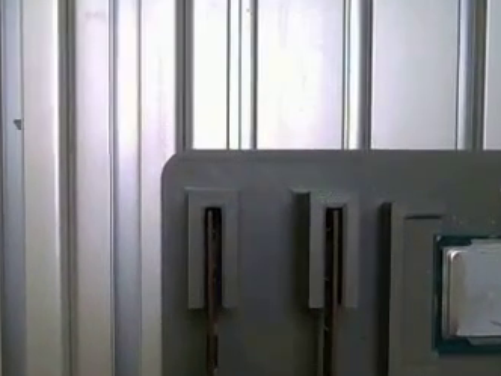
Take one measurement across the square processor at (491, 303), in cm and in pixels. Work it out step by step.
True size ≈ 3.7 cm
Endpoints: (491, 237), (491, 351)
Size in pixels = 351 − 237 = 114 px
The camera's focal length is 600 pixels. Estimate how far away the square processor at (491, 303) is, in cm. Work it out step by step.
Distance = focal length × true size / size in pixels = 600 × 3.7 / 114 = 19.5 cm
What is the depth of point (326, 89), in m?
0.20
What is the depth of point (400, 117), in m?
0.20
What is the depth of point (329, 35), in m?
0.20
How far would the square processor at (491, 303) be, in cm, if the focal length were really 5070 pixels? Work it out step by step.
Distance = focal length × true size / size in pixels = 5070 × 3.7 / 114 = 164.6 cm
